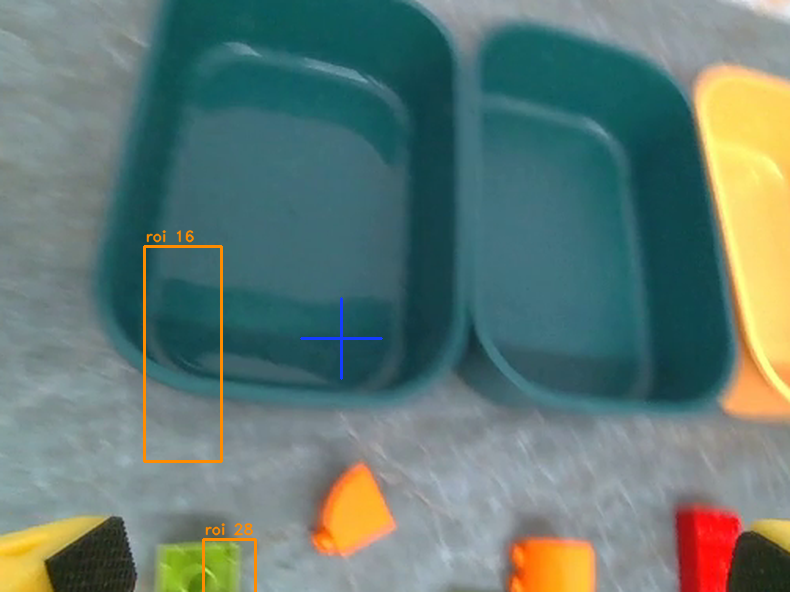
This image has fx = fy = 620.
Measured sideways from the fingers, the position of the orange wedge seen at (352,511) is 36 millimetres left.
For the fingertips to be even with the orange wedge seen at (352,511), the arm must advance 147 millimetres.
